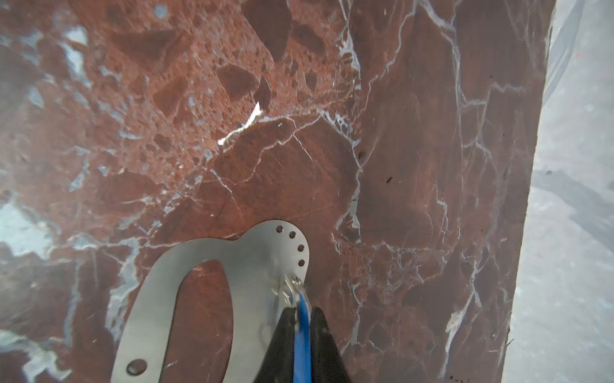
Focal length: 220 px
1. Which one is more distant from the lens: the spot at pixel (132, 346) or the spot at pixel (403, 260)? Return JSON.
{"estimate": "spot at pixel (403, 260)"}
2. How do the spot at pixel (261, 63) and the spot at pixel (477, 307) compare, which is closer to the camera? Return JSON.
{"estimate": "spot at pixel (261, 63)"}
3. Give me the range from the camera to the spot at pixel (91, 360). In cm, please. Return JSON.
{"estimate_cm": 9.4}
